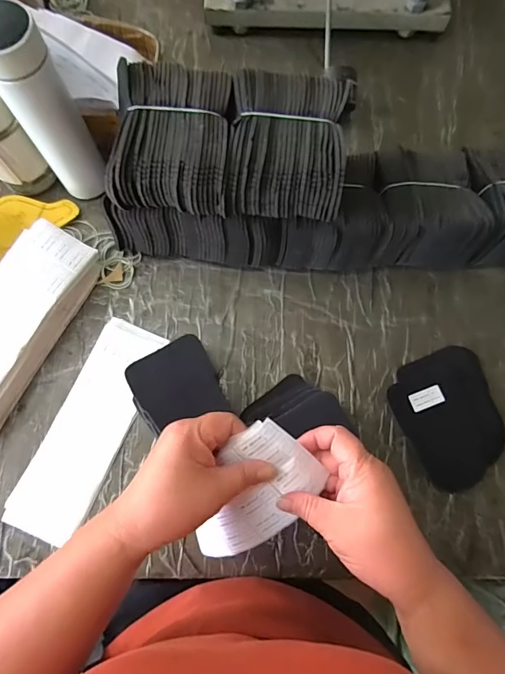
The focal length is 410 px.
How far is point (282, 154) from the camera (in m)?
0.398
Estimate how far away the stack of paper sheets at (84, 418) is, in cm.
49.8
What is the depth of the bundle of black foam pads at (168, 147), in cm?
42.8
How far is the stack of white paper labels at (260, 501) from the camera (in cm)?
34.3
